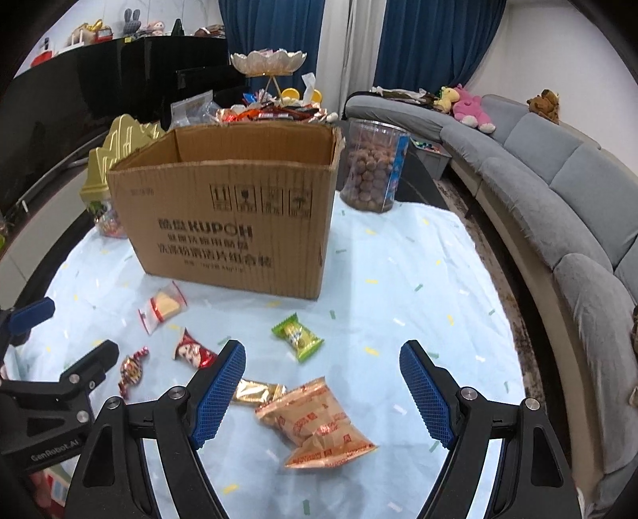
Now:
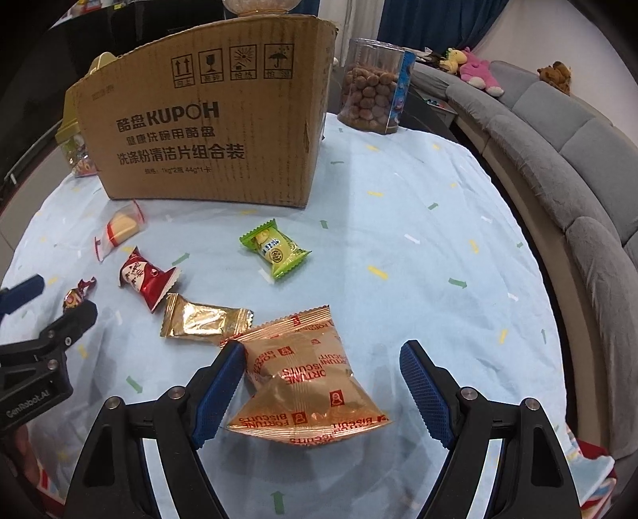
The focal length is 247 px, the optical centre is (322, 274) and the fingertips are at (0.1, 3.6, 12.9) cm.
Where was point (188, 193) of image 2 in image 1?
[223, 283]
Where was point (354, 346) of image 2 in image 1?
[353, 407]
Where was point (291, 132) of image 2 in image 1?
[309, 254]
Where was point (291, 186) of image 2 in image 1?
[307, 288]
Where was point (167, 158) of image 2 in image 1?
[206, 257]
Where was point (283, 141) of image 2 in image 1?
[302, 260]
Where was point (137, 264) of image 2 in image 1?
[192, 346]
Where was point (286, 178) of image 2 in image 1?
[303, 283]
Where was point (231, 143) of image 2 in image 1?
[262, 256]
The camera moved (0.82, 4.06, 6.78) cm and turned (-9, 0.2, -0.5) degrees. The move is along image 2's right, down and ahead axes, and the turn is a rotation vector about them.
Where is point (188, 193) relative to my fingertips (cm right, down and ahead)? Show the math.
Same point in image 1: (223, 283)
Lens distortion: too large to triangulate
Depth ~ 18.8 cm
Right of the camera ~ -12.0 cm
Down from the camera ~ -7.2 cm
Offset = (right, down, depth) - fingertips = (-12.0, -7.2, 18.8) - (0.1, 3.6, 12.9) = (-12.1, -10.8, 5.9) cm
Would closing now pinch that exact spot? no
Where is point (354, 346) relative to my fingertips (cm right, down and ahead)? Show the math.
Same point in image 1: (353, 407)
Lens distortion: too large to triangulate
Depth ~ 13.9 cm
Right of the camera = (x - centre x) * depth / focal length = (354 - 322) * 13.9 / 247 = 1.8 cm
Down from the camera = (y - centre y) * depth / focal length = (346 - 274) * 13.9 / 247 = 4.1 cm
Offset = (right, down, depth) - fingertips = (1.8, 4.1, 13.9) - (0.1, 3.6, 12.9) = (1.7, 0.5, 1.0) cm
Would closing now pinch that exact spot? maybe
